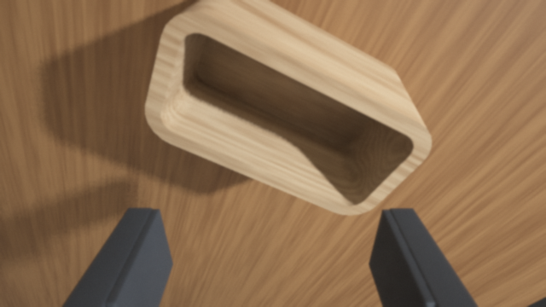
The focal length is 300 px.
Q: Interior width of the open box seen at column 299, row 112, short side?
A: ~4 cm.
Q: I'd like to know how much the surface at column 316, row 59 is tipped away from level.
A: ~90°.
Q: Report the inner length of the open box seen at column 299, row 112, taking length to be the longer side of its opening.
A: ~8 cm.
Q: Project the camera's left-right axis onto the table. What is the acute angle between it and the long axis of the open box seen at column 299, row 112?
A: ~25°.
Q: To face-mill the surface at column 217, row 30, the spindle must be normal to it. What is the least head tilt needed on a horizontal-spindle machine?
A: ~90°.
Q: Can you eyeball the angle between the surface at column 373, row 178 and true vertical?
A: ~0°.
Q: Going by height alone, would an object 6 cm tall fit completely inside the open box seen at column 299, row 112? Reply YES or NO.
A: NO.
